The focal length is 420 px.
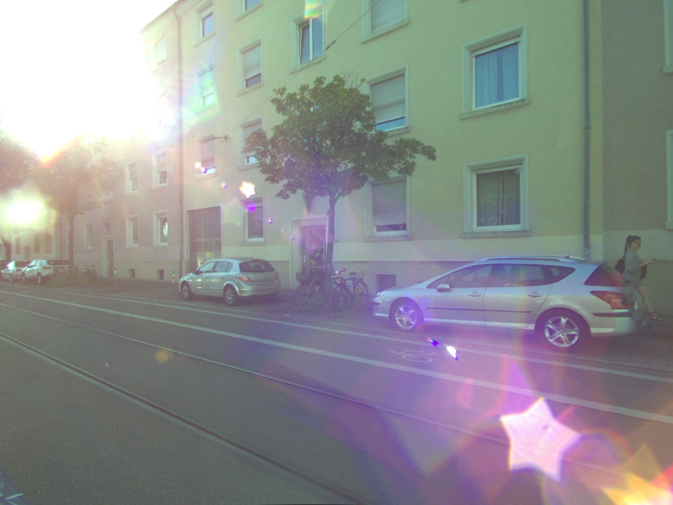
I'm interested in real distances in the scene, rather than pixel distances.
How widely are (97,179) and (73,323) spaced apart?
18.0 metres

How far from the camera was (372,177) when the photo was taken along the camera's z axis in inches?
468

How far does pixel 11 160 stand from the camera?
2882cm

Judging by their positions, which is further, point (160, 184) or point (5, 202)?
point (5, 202)

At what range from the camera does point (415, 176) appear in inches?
497

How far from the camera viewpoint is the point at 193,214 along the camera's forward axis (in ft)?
67.3

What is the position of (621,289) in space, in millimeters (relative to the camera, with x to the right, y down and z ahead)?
(4239, 536, 6519)

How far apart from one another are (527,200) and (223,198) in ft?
41.1

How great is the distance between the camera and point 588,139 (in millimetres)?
9711

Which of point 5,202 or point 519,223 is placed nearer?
point 519,223

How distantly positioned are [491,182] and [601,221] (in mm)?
2940

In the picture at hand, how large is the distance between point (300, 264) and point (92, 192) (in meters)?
15.7

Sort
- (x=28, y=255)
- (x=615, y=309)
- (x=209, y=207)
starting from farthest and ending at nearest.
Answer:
(x=28, y=255)
(x=209, y=207)
(x=615, y=309)

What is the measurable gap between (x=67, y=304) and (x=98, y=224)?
50.7ft

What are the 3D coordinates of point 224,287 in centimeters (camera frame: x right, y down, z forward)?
(-345, 104, 1274)

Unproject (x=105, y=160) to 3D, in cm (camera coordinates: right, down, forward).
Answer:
(-1503, -584, 2649)

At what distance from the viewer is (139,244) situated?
23.6 m

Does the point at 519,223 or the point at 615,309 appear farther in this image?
the point at 519,223

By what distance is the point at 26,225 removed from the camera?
31524mm

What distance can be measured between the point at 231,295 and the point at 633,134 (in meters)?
10.7

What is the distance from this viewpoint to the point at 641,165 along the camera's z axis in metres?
9.29

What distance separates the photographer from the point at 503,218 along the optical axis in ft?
38.0

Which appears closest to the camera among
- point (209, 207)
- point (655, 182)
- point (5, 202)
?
point (655, 182)
